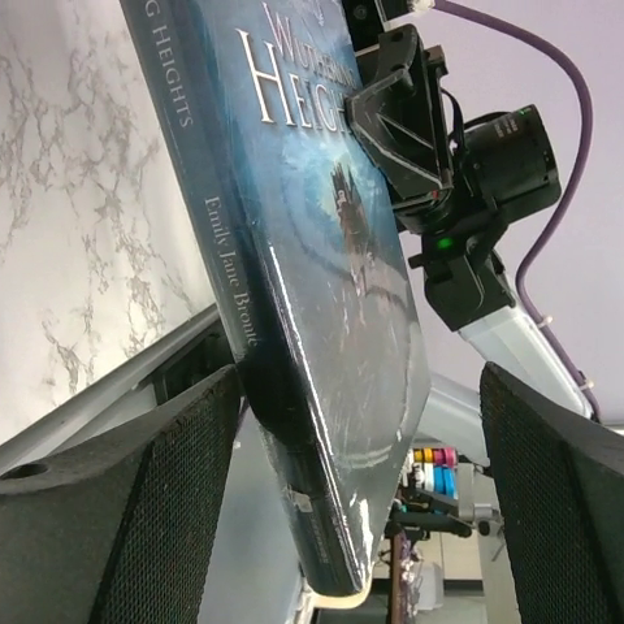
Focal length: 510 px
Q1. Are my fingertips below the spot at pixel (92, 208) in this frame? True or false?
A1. true

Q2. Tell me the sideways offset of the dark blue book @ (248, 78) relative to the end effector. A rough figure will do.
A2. left 3 centimeters

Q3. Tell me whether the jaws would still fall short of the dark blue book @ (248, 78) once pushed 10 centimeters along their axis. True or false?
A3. false

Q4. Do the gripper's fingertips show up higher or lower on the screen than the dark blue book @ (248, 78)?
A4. lower

